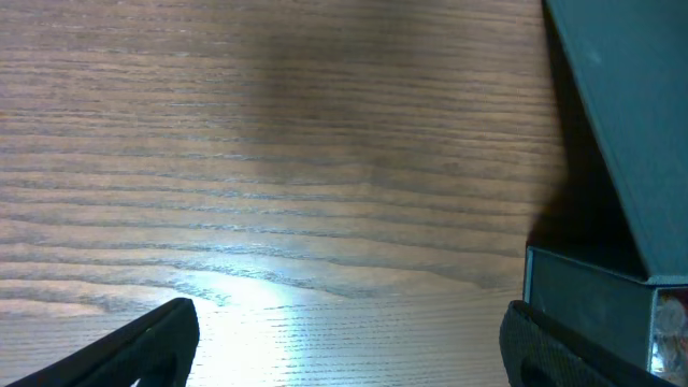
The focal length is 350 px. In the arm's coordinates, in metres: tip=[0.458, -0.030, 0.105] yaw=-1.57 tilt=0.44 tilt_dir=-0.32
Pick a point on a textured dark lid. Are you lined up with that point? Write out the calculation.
Textured dark lid: at (621, 37)
Where the gripper would land: (316, 243)
Offset right in the image ≈ 0.177 m
Offset up in the image ≈ 0.124 m
Image right, in the arm's axes = (cos(yaw), sin(yaw)) = (cos(-1.57), sin(-1.57)) = (0.001, -1.000)
Image up, in the arm's axes = (-sin(yaw), cos(yaw)) = (1.000, 0.001)
Move = offset right × image right + offset up × image up = 0.177 × (0.001, -1.000) + 0.124 × (1.000, 0.001) = (0.124, -0.177) m
Target = tip + move = (0.458, -0.030) + (0.124, -0.177) = (0.582, -0.207) m
Distance to move = √(0.124² + (-0.177)²) = 0.216 m
Lined up (within 0.02 m)? 0.216 ≥ 0.02, so no
